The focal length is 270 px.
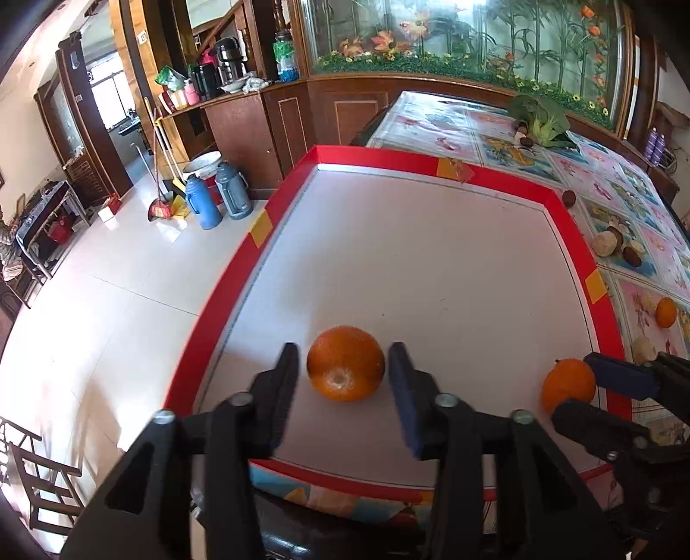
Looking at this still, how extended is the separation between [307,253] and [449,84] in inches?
49.72

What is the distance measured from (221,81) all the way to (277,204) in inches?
61.60

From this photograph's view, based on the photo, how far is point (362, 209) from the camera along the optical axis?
21.2 centimetres

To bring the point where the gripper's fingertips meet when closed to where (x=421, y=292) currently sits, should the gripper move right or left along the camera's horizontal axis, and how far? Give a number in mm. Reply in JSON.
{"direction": "right", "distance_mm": 50}

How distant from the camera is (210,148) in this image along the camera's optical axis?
160.8cm

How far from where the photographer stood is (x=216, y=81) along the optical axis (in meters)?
1.05

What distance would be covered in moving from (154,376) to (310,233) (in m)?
1.20

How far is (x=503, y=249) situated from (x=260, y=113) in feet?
4.48

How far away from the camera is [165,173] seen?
1597 millimetres

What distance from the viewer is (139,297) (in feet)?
4.02

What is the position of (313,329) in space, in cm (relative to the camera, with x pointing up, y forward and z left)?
(-2.5, 14.7, 1.6)

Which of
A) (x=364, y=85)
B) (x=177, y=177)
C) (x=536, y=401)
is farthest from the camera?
(x=177, y=177)

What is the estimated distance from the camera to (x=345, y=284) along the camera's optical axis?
16.5 cm

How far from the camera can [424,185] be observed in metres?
0.23

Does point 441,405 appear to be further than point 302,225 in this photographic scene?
No

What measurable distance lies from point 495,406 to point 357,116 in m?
1.41

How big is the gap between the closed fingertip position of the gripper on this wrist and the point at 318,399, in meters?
0.03

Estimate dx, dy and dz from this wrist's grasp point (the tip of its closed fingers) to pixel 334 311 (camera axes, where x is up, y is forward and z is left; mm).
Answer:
(19, 23, 4)

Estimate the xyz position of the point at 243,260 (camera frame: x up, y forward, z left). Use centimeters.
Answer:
(1.5, 16.3, 6.4)

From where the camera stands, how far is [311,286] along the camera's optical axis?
0.17m

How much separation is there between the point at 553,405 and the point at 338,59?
4.880ft

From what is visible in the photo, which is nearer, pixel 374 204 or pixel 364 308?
pixel 364 308

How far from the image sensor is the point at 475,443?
4.9 centimetres

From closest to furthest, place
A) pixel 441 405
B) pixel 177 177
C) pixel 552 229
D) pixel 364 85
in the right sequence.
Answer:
pixel 441 405 → pixel 552 229 → pixel 364 85 → pixel 177 177

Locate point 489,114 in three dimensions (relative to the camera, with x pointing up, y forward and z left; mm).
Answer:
(375, 429, -326)

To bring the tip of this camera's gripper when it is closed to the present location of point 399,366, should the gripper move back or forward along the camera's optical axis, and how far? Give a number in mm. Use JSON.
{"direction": "back", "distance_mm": 39}
